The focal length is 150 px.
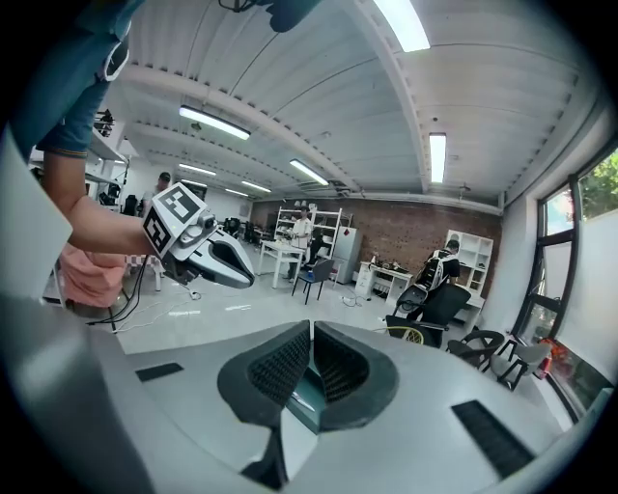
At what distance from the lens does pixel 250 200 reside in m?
6.389

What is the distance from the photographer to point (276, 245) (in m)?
3.195

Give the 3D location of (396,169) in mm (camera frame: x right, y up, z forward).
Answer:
(1935, 1803, 2861)

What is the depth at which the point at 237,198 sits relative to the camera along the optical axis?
6.014m

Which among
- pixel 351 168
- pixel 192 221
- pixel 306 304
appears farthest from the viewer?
pixel 351 168

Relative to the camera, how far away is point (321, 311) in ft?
7.960

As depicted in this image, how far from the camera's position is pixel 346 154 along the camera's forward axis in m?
2.916

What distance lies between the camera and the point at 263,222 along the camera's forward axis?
614.2 cm

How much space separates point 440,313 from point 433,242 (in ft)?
9.264

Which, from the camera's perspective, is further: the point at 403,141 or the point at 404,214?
the point at 404,214

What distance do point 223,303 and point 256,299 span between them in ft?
1.814

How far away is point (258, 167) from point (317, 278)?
424.0cm

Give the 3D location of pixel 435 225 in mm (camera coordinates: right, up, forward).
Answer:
(3189, 567, 3085)

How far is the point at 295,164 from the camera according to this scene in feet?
9.965

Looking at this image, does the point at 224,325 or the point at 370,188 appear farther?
the point at 370,188

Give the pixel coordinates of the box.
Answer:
(306, 396)

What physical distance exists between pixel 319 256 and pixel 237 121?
424.1 cm

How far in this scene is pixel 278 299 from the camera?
2499 mm
